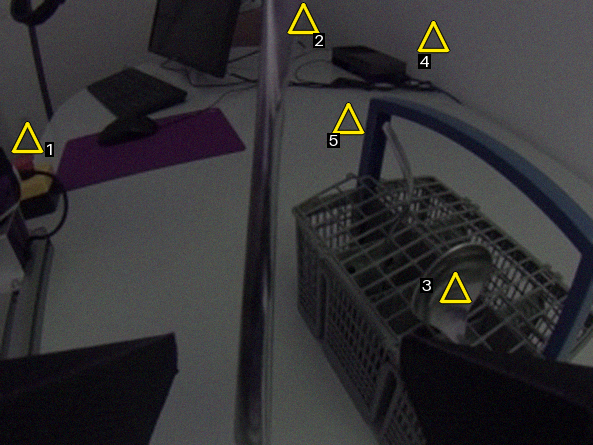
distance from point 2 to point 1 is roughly 82 inches
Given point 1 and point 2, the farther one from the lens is point 1.
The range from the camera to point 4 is 38 inches.
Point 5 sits 33 inches from the camera.
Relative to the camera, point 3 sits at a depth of 7 inches.
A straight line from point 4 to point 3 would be 39 inches long.
